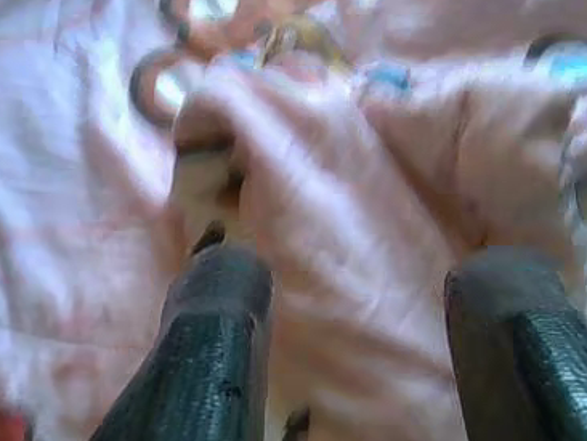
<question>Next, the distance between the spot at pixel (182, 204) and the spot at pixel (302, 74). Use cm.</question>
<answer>10.0</answer>
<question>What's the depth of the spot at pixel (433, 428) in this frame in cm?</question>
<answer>29.1</answer>
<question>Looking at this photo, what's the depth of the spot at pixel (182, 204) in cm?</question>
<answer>37.7</answer>
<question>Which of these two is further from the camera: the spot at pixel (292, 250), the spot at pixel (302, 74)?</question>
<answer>spot at pixel (302, 74)</answer>
